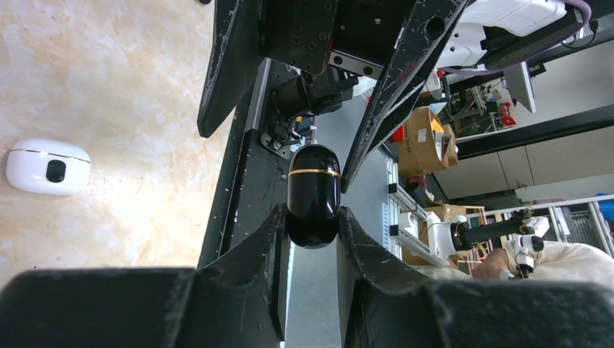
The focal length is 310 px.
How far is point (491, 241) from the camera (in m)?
0.959
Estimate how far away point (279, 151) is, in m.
0.523
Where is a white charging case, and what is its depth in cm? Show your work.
Position in the image: (48, 164)
Endpoints: (45, 193), (51, 141)
Apparent span = √((51 − 45)² + (193 − 141)²) = 52 px
Actual span ≈ 4.3 cm
Depth = focal length × actual span ÷ apparent span = 310 × 4.3 ÷ 52 = 25.6 cm
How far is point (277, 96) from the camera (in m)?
0.529
